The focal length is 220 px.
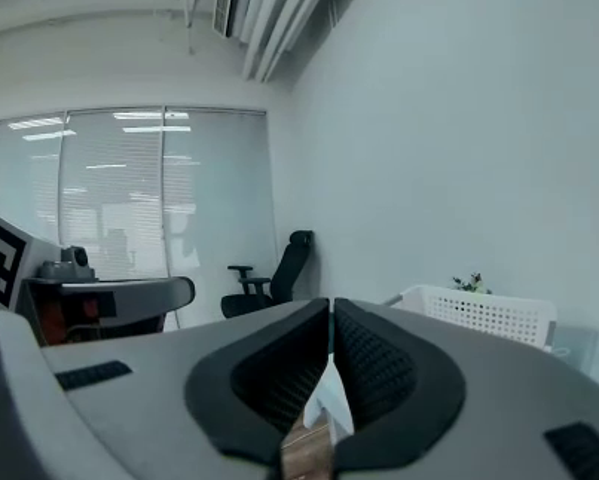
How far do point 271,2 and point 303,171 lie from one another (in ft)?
5.008

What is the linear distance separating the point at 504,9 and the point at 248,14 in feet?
6.067

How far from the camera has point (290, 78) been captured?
2.217m

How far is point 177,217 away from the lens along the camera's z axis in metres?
2.110

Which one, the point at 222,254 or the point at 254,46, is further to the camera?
the point at 222,254

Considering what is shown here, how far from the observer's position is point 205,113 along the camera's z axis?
81.14 inches

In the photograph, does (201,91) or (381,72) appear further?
(201,91)

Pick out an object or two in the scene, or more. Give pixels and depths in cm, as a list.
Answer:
- basket (485, 314): 43.7 cm

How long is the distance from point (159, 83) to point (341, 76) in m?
1.946

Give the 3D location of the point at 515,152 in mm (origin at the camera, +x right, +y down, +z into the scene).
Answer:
(679, -242, 481)

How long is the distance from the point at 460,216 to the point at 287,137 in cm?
206.3

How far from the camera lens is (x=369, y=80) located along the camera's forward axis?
1.048 meters

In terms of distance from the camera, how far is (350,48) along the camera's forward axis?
1.137 metres

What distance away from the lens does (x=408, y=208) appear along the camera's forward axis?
99.7 centimetres

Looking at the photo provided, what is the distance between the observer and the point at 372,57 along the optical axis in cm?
97.6

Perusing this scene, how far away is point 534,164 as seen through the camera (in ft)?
1.424

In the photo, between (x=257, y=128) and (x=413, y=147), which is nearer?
(x=413, y=147)

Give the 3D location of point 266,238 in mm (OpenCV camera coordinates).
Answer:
(-346, -11, 2414)
